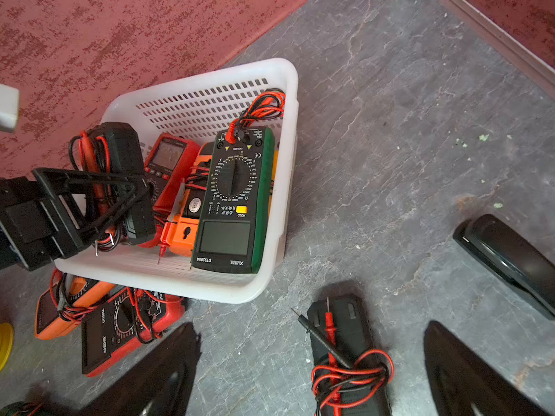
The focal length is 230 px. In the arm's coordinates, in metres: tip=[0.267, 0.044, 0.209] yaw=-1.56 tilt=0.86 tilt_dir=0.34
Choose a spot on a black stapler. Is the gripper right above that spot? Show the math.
Black stapler: at (522, 266)
Going straight down, the gripper lands at: (368, 308)
Error right in the picture ≈ 0.138 m
Error up in the picture ≈ 0.037 m
Picture right, in the arm's axes = (cos(yaw), sin(yaw)) = (cos(-1.56), sin(-1.56)) = (0.011, -1.000)
Picture up, in the arm's axes = (-sin(yaw), cos(yaw)) = (1.000, 0.011)
Move = error right × picture right + error up × picture up = 0.138 × (0.011, -1.000) + 0.037 × (1.000, 0.011) = (0.039, -0.138) m
Goal = tip + move = (0.267, 0.044) + (0.039, -0.138) = (0.306, -0.094) m
Length of the move = √(0.039² + (-0.138)²) = 0.143 m
Lined up (within 0.02 m)? 0.143 ≥ 0.02, so no
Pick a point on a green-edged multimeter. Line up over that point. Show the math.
Green-edged multimeter: at (233, 201)
Going straight down, the gripper lands at: (368, 308)
Error right in the picture ≈ -0.138 m
Error up in the picture ≈ 0.109 m
Picture right, in the arm's axes = (cos(yaw), sin(yaw)) = (cos(-1.56), sin(-1.56)) = (0.011, -1.000)
Picture up, in the arm's axes = (-sin(yaw), cos(yaw)) = (1.000, 0.011)
Move = error right × picture right + error up × picture up = -0.138 × (0.011, -1.000) + 0.109 × (1.000, 0.011) = (0.107, 0.139) m
Goal = tip + move = (0.267, 0.044) + (0.107, 0.139) = (0.374, 0.183) m
Length of the move = √(0.107² + 0.139²) = 0.175 m
Lined up to begin with (within 0.02 m)? 0.175 ≥ 0.02, so no
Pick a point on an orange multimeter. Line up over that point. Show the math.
Orange multimeter: at (173, 230)
Going straight down, the gripper lands at: (368, 308)
Error right in the picture ≈ -0.253 m
Error up in the picture ≈ 0.091 m
Picture right, in the arm's axes = (cos(yaw), sin(yaw)) = (cos(-1.56), sin(-1.56)) = (0.011, -1.000)
Picture up, in the arm's axes = (-sin(yaw), cos(yaw)) = (1.000, 0.011)
Move = error right × picture right + error up × picture up = -0.253 × (0.011, -1.000) + 0.091 × (1.000, 0.011) = (0.088, 0.254) m
Goal = tip + move = (0.267, 0.044) + (0.088, 0.254) = (0.355, 0.298) m
Length of the move = √(0.088² + 0.254²) = 0.269 m
Lined up to begin with (within 0.02 m)? 0.269 ≥ 0.02, so no
